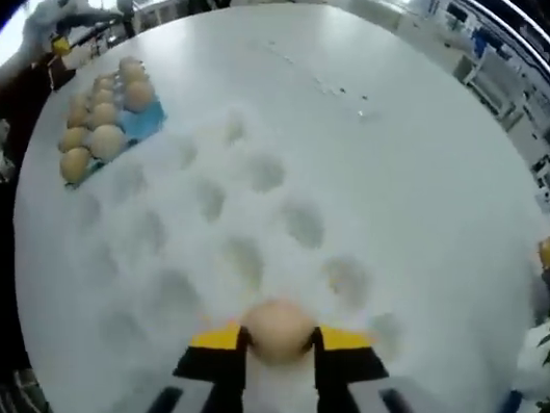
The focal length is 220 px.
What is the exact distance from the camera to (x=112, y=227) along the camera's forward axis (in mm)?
141

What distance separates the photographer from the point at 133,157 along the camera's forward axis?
0.540ft

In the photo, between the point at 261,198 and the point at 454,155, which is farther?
the point at 454,155

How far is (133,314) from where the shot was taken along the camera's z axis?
0.412ft

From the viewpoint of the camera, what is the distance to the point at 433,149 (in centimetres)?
23.8

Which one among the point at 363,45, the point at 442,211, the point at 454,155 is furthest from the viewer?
the point at 363,45

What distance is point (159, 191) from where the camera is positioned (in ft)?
0.497

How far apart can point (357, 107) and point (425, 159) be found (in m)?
0.112

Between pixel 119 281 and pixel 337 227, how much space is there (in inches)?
7.10

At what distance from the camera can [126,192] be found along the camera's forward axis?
151mm

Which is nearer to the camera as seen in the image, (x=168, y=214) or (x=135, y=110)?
(x=168, y=214)

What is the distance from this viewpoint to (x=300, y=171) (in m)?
0.196

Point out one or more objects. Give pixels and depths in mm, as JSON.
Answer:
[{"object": "pale tan egg", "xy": [279, 330], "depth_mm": 95}, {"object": "blue egg tray", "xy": [146, 123], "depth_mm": 193}]

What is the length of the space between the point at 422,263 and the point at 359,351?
13.5 centimetres

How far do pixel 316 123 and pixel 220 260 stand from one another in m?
0.180

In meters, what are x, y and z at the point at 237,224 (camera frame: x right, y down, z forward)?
(-0.025, 0.012, 0.146)

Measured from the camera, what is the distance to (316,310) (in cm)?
13.4

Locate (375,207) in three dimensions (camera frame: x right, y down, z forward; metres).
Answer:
(0.092, 0.000, 0.186)
